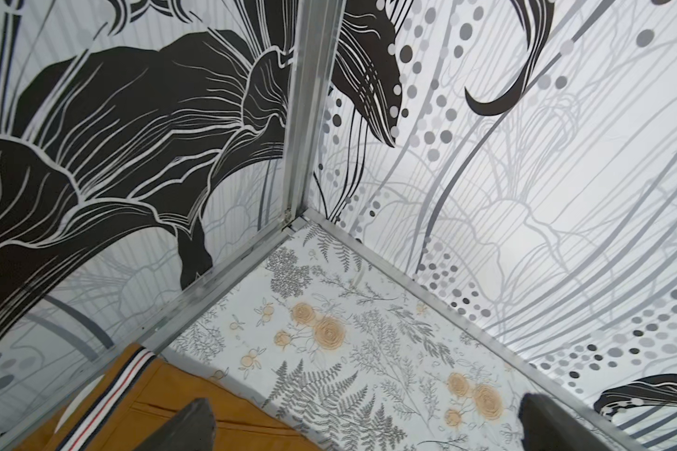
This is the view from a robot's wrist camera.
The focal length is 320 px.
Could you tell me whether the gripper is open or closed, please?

The gripper is open.

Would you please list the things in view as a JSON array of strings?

["mustard-brown fabric with a striped band", "floral-patterned floor covering", "black, white and grey patterned walls", "metal frame", "dark gripper tips"]

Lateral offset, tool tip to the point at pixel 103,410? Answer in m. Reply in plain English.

Measured left/right from the fingertips, the point at pixel 103,410 sits 0.240 m left.

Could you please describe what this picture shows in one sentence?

A mustard-brown piece of fabric with a striped band lies in the corner of an enclosure with a floral-patterned floor, black, white and grey patterned walls and a metal frame, with two dark gripper tips at the bottom edge.

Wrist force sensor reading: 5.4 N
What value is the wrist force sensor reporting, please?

5.4 N

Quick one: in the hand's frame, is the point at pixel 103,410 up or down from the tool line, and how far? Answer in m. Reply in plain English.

The up/down move of the end effector in its own frame that lines it up with the point at pixel 103,410 is 0.185 m down.

